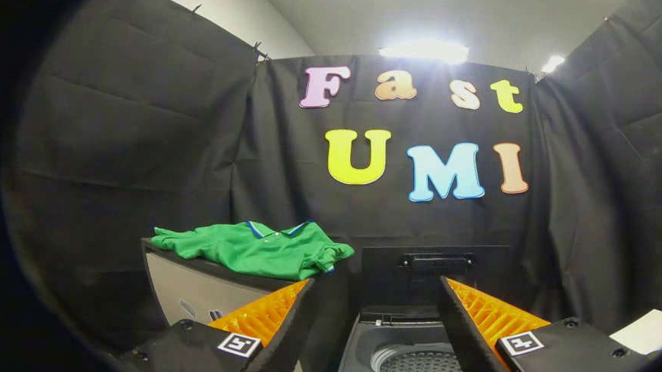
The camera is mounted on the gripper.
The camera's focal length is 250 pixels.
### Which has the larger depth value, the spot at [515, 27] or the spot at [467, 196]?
The spot at [515, 27].

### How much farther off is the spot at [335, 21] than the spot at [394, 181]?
2.7ft.

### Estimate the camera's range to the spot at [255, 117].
4.0ft.

